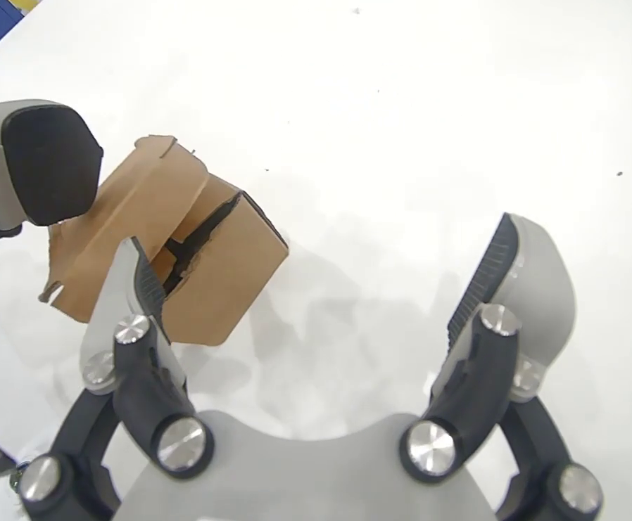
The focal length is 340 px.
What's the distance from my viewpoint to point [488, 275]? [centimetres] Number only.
8.9
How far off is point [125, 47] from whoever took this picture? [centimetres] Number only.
35.6
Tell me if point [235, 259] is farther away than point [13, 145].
yes
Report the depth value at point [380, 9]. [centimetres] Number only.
29.1
